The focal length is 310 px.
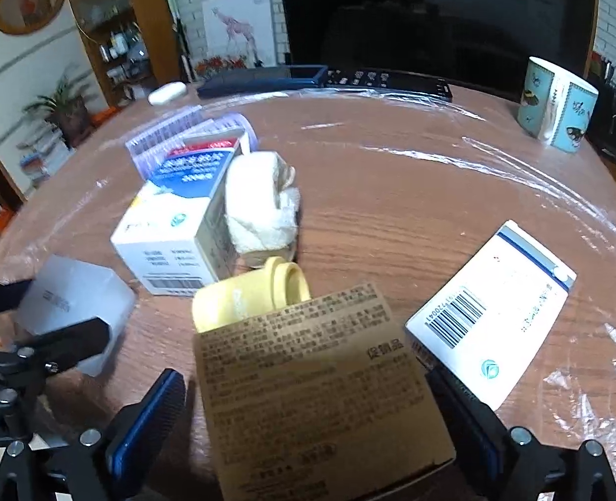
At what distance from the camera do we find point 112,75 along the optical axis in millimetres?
1447

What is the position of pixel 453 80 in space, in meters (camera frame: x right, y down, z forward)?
(0.575, -0.705, 0.996)

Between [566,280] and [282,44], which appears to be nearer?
[566,280]

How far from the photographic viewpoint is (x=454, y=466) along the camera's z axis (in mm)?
85

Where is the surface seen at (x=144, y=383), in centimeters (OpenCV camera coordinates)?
(-7.8, 6.0, 12.0)

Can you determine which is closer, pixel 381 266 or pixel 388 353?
pixel 388 353

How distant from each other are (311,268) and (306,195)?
2.29 inches

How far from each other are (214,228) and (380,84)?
0.912 ft

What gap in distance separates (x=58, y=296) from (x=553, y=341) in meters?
0.265

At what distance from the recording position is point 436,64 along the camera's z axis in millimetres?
968

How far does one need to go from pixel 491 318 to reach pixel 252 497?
109 mm

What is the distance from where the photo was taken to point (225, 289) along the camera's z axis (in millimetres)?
116

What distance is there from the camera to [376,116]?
0.855 ft

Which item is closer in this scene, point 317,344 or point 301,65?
point 317,344

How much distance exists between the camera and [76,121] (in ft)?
3.928

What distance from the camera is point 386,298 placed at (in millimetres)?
138

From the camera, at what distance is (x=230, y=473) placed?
0.189 ft
